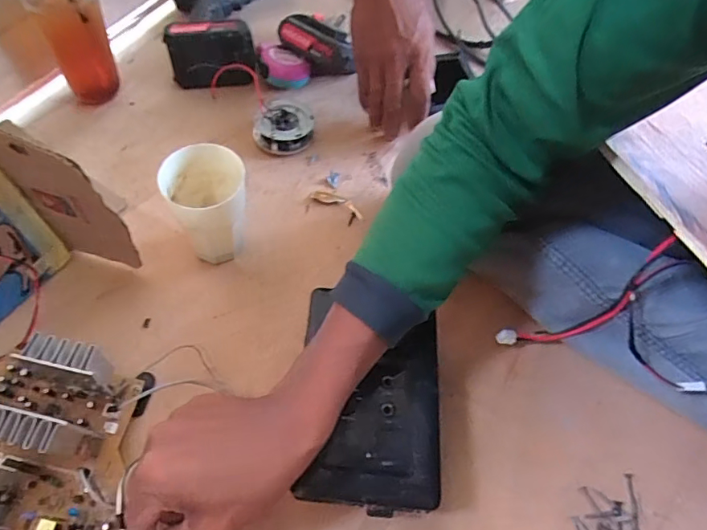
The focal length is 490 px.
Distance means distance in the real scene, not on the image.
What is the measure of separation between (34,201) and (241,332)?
213 millimetres

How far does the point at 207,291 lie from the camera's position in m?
0.479

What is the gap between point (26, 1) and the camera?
18.61 inches

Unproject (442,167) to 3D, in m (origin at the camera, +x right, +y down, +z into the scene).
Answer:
(0.059, -0.065, 0.335)

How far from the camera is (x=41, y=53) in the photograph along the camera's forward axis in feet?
1.775

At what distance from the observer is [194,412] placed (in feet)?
1.085

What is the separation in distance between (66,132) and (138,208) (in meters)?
0.150

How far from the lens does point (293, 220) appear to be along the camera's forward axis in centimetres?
53.7

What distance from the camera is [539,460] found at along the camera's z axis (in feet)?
1.414

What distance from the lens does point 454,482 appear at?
16.45 inches

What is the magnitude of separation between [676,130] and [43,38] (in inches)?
23.97

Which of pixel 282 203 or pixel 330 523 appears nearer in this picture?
pixel 330 523

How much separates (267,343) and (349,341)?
16.3 centimetres

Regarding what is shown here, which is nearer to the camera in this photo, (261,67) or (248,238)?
(248,238)

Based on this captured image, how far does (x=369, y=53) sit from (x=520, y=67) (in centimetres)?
26.1

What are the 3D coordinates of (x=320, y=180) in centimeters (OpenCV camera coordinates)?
(-3.9, -9.7, 56.6)

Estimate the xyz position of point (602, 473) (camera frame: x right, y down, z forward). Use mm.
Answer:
(207, 174, 426)

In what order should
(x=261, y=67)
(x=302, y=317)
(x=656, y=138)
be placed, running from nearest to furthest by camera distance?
(x=656, y=138) → (x=302, y=317) → (x=261, y=67)

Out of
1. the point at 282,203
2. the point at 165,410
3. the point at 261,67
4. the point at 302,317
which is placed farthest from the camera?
the point at 261,67

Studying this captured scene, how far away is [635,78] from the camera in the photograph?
26.8 cm

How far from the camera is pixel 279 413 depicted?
317mm

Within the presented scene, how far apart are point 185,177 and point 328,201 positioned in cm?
16.3
